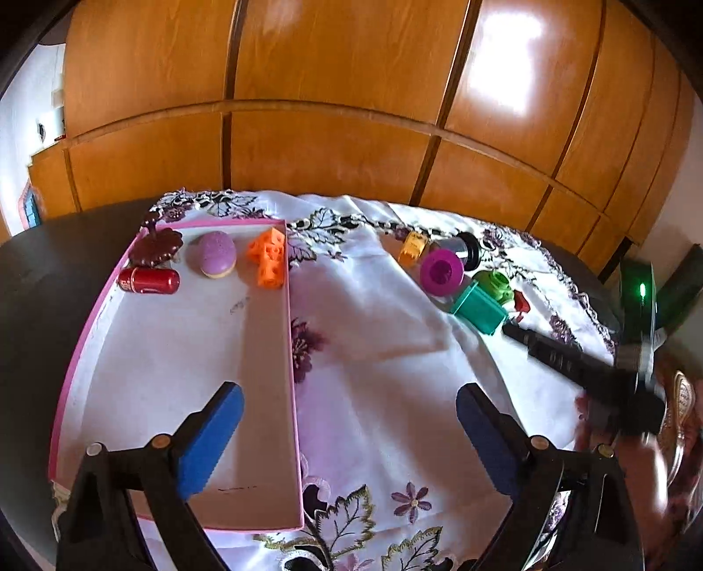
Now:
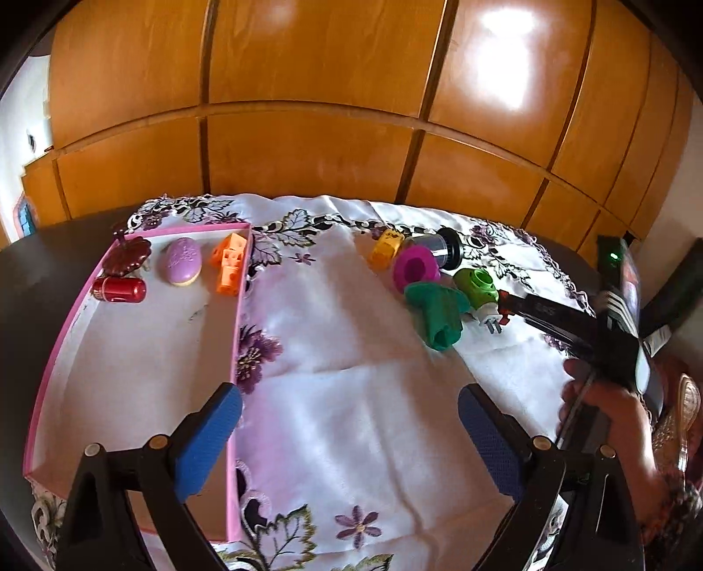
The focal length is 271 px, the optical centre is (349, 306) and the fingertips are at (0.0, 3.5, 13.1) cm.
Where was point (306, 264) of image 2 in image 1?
[340, 261]
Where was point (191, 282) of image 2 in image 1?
[226, 275]
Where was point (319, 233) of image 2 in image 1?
[347, 231]
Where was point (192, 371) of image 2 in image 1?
[238, 363]
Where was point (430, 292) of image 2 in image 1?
[458, 291]
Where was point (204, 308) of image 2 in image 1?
[245, 301]
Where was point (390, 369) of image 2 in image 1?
[429, 359]
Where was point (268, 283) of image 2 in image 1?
[305, 278]
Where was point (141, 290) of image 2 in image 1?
[174, 281]
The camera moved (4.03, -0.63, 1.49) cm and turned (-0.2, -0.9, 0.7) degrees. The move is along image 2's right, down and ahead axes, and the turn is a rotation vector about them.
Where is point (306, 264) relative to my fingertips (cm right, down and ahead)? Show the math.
Match in image 1: (340, 261)
Lens distortion: small
With the camera's turn undone = (340, 261) rotated by (0.2, 0.9, -0.7) degrees = (344, 260)
Parallax in x = 344 - 306 = 38 px
Pixels from centre = 344 - 349 = -5 px
Depth = (focal length * move right - pixels from centre * move ahead) / parallax = (271 * 4.03 - (-5) * 1.49) / 38 = (1092.13 - (-7.45)) / 38 = 1099.58 / 38 = 28.9 cm
Right of the camera = (x - centre x) * depth / focal length = (306 - 349) * 28.9 / 271 = -4.6 cm
Down from the camera = (y - centre y) * depth / focal length = (264 - 306) * 28.9 / 271 = -4.5 cm
Offset = (right, down, depth) - fingertips = (-4.6, -4.5, 28.9) - (0.0, 3.5, 13.1) = (-4.6, -8.0, 15.8) cm
Between the fingers? no
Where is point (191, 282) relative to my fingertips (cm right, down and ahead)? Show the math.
Match in image 1: (226, 275)
Lens distortion: too large to triangulate
Estimated depth ~ 23.1 cm
Right of the camera ~ -15.5 cm
Down from the camera ~ -2.4 cm
Offset = (right, down, depth) - fingertips = (-15.5, -2.4, 23.1) - (0.0, 3.5, 13.1) = (-15.5, -5.9, 10.0) cm
Between the fingers? no
